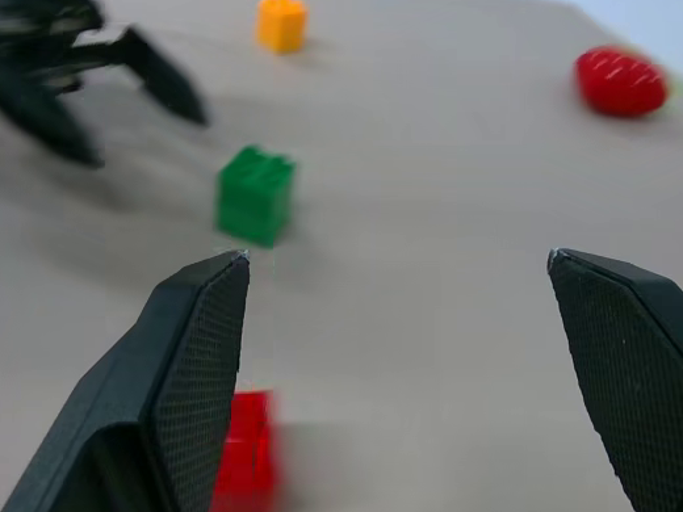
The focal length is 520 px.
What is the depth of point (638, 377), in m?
0.072
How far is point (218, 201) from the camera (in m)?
0.253
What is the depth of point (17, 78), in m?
0.229
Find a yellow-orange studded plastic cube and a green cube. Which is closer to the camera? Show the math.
Yellow-orange studded plastic cube: at (283, 15), depth ≈ 42.2 cm
Green cube: at (256, 181), depth ≈ 24.6 cm
Compare the depths: 24.6 < 42.2
Answer: green cube
